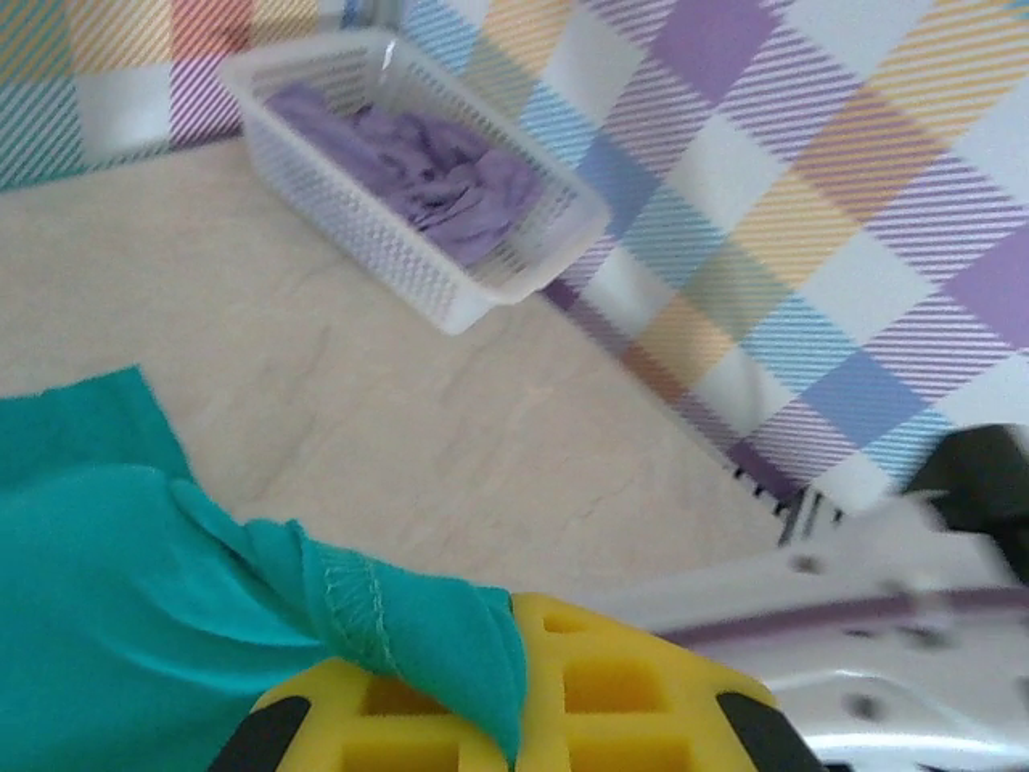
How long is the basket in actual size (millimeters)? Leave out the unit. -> 356
